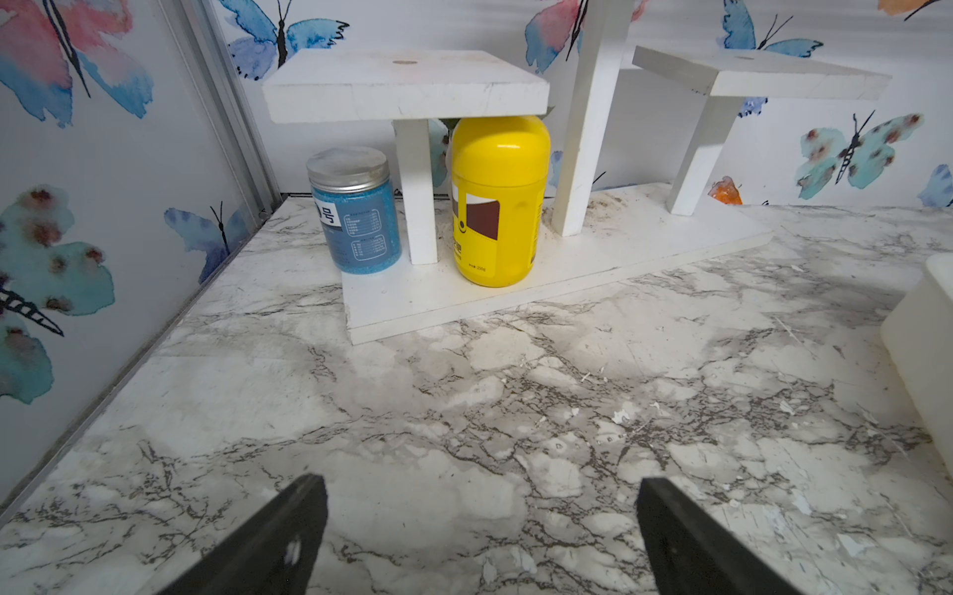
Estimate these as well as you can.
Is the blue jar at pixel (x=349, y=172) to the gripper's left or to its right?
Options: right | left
left
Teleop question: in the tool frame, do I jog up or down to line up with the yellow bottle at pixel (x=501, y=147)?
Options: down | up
up
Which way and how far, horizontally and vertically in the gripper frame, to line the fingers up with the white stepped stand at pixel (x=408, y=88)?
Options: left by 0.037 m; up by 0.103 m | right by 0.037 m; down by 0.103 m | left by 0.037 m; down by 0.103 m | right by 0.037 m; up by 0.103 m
left by 0.037 m; up by 0.103 m
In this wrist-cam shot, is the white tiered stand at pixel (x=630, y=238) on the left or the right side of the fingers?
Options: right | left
right
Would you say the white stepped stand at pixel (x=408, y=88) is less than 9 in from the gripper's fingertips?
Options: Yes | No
Yes
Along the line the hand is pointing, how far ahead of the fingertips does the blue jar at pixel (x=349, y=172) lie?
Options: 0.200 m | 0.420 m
0.200 m
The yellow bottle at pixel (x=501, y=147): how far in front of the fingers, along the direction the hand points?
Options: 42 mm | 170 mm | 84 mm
170 mm
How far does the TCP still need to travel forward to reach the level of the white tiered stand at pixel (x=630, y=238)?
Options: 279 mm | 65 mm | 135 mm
279 mm
